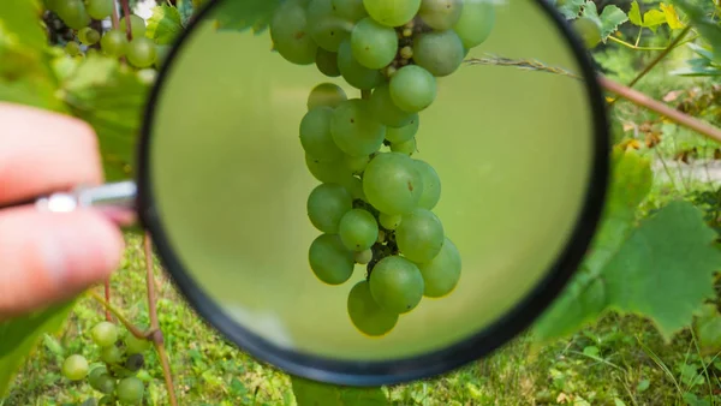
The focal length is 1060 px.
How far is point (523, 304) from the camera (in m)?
0.398
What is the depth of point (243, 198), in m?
0.448
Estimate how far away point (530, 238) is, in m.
0.424
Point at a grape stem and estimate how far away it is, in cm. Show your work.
Location: (118, 316)
Endpoints: (89, 291), (146, 338)
Size in pixels = sqrt((146 - 89)^2 + (338 - 291)^2) = 74 px
True size ≈ 3.7 cm
Distance from the camera = focal length * true size / size in pixels = 1060 * 3.7 / 74 = 53.0 cm
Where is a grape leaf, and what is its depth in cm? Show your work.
Location: (601, 250)
Endpoints: (558, 336), (642, 159)
Size in pixels = sqrt((642 - 558)^2 + (336 - 159)^2) = 196 px
True size ≈ 8.2 cm
Distance from the camera = focal length * true size / size in pixels = 1060 * 8.2 / 196 = 44.3 cm
